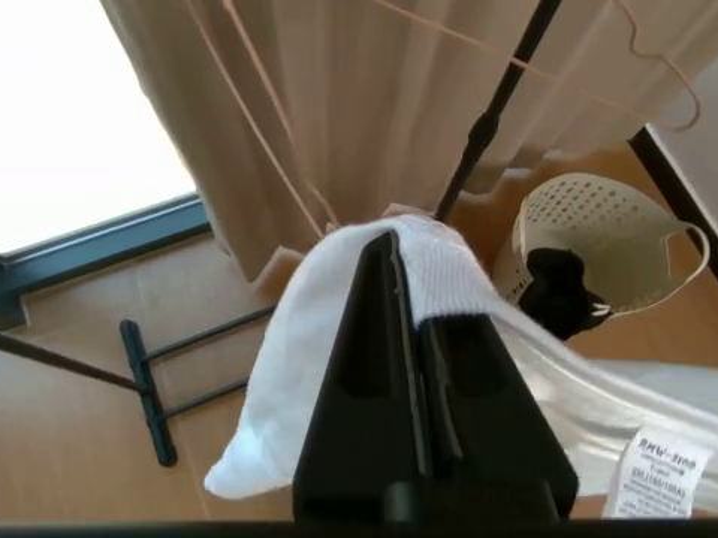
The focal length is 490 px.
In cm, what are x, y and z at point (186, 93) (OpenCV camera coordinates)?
(-26.7, -27.2, 75.3)

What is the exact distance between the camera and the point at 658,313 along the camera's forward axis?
1.552 meters

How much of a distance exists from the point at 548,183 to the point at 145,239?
113.6cm

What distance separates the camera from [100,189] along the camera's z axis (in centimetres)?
127.4

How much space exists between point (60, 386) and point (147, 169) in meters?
0.636

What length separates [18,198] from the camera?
1188mm

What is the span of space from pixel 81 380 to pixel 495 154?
130.9cm

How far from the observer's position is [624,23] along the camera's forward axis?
37.67 inches

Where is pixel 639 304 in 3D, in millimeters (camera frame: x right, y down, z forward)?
(760, 95, 1296)

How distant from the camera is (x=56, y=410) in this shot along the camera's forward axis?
1305 millimetres

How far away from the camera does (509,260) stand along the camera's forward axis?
53.35 inches

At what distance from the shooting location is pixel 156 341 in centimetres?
136.4

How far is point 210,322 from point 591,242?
1.179 meters

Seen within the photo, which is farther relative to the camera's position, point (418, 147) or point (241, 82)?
point (418, 147)

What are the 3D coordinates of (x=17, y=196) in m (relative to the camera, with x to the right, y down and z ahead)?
(-0.826, -0.176, 1.180)

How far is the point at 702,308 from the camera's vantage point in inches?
61.93

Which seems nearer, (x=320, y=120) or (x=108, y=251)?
(x=320, y=120)

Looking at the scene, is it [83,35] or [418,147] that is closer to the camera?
[83,35]

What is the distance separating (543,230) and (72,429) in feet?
4.764

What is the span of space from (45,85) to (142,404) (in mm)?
815

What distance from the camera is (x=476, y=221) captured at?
63.30 inches
